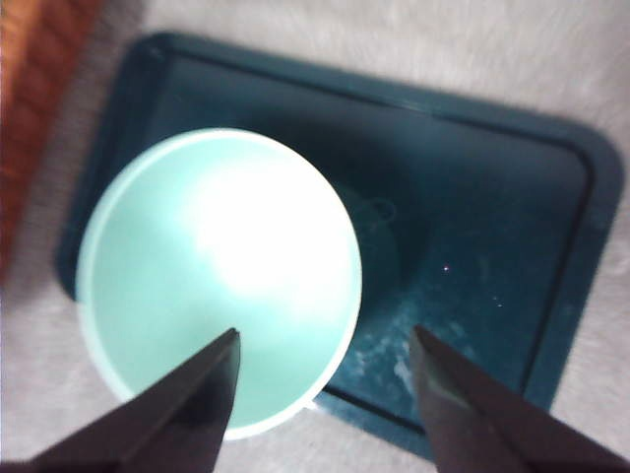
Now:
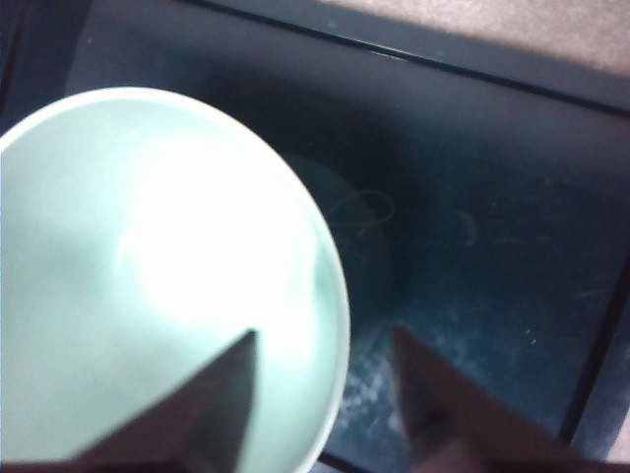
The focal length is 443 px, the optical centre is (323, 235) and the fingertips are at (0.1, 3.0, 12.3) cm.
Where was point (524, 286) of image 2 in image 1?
[491, 265]
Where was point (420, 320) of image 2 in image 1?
[416, 292]
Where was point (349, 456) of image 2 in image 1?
[365, 396]
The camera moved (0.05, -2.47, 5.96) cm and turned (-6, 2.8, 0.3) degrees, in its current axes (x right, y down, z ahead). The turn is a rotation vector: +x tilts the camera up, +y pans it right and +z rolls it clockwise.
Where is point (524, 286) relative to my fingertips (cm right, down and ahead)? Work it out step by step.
In image 1: (491, 265)
Lens distortion: small
Without the rotation = (491, 265) rotated by (6, -2.8, -0.3) degrees = (466, 218)
Parallax in y = 218 - 286 = -68 px
Pixels from centre = 218 - 235 = -17 px
Depth = (focal length * move down - pixels from centre * move ahead) / parallax = (443 * (-2.47) - (-17) * 5.96) / (-68) = (-1094.21 - (-101.32)) / (-68) = -992.89 / (-68) = 14.6 cm
Right of the camera = (x - centre x) * depth / focal length = (524 - 323) * 14.6 / 443 = 6.6 cm
Down from the camera = (y - centre y) * depth / focal length = (286 - 235) * 14.6 / 443 = 1.7 cm
Offset = (right, down, depth) - fingertips = (6.6, 1.7, 14.6) - (0.1, 3.0, 12.3) = (6.5, -1.3, 2.3) cm
Would closing now pinch that exact spot? no
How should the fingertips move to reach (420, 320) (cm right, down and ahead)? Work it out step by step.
In image 1: (416, 292)
Lens distortion: small
Without the rotation = (416, 292) rotated by (6, -2.8, -0.3) degrees = (393, 245)
Parallax in y = 245 - 320 = -75 px
Pixels from centre = 245 - 235 = 10 px
Depth = (focal length * move down - pixels from centre * move ahead) / parallax = (443 * (-2.47) - 10 * 5.96) / (-75) = (-1094.21 - 59.6) / (-75) = -1153.81 / (-75) = 15.4 cm
Right of the camera = (x - centre x) * depth / focal length = (420 - 323) * 15.4 / 443 = 3.4 cm
Down from the camera = (y - centre y) * depth / focal length = (320 - 235) * 15.4 / 443 = 3.0 cm
Offset = (right, down, depth) - fingertips = (3.4, 3.0, 15.4) - (0.1, 3.0, 12.3) = (3.3, 0.0, 3.1) cm
Would closing now pinch that exact spot? no
